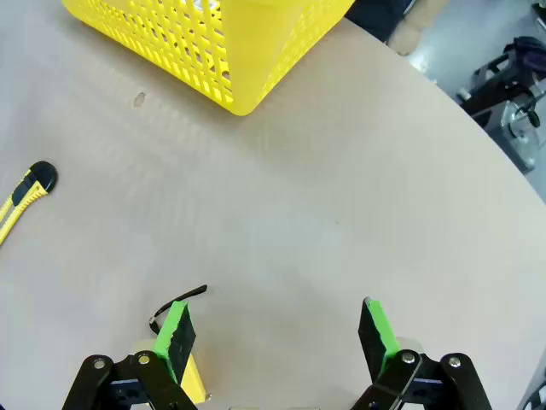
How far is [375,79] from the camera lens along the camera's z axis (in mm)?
302

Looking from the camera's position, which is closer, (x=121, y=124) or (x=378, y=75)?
(x=121, y=124)

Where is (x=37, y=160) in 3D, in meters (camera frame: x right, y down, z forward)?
(-0.233, -0.054, 0.238)

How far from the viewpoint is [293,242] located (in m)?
0.259

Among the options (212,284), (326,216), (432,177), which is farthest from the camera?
(432,177)

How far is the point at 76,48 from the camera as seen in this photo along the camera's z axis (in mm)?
265

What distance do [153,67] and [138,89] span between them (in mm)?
28

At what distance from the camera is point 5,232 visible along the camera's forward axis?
0.707 feet

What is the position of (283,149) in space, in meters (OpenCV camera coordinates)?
(0.010, -0.058, 0.272)

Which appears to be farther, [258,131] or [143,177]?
[258,131]

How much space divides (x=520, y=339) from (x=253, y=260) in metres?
0.350

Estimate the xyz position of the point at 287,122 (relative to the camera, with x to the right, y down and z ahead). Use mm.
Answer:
(13, -85, 278)

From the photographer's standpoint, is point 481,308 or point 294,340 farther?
point 481,308

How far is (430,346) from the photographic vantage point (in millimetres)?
258

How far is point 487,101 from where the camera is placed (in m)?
1.196

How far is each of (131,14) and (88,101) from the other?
11.9 cm

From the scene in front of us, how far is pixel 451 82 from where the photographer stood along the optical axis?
1.556 m

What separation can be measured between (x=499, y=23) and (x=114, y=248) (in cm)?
323.8

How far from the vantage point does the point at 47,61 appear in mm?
258

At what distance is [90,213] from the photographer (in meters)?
0.239

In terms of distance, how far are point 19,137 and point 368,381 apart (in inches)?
16.73

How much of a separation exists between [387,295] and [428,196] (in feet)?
0.354

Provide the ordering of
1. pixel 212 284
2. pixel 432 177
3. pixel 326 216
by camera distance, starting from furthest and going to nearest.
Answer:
pixel 432 177 → pixel 326 216 → pixel 212 284
